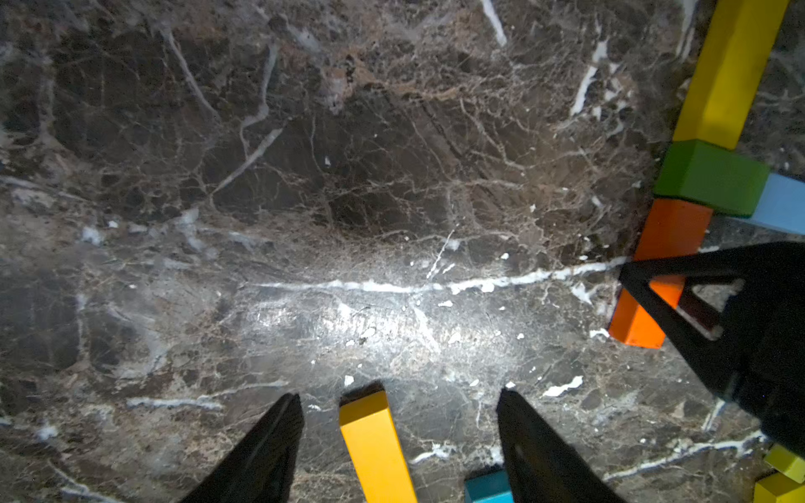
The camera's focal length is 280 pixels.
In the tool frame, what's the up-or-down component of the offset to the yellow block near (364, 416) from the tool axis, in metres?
down: 0.066

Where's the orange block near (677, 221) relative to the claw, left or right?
right

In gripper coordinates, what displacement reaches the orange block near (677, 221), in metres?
right: 0.168, up: 0.024, forward: 0.094

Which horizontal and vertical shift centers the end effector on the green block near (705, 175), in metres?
right: 0.181, up: 0.047

